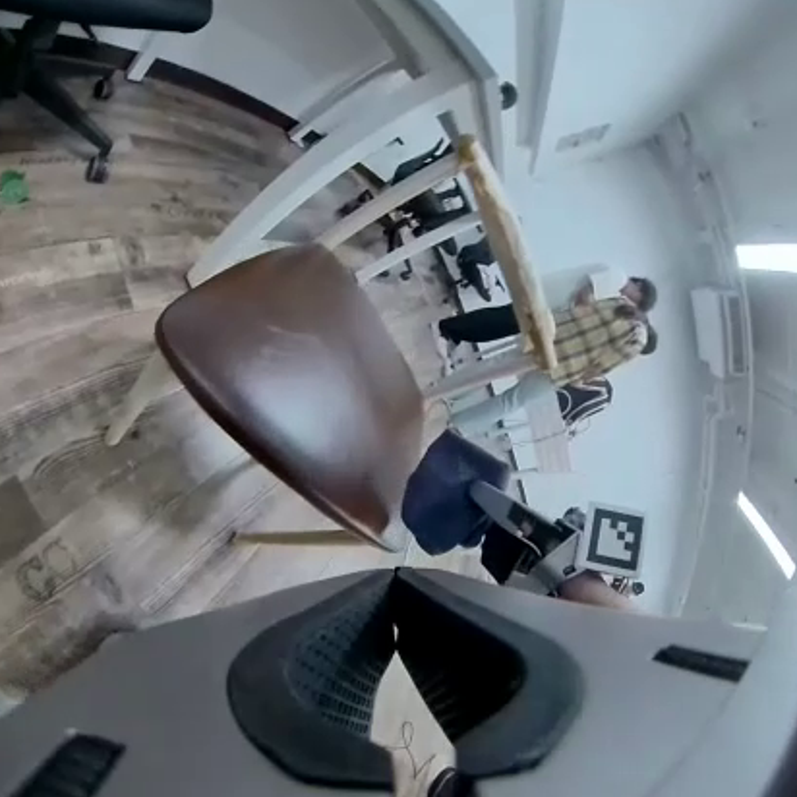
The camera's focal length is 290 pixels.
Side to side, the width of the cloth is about 4.4 in.
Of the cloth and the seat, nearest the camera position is the seat.
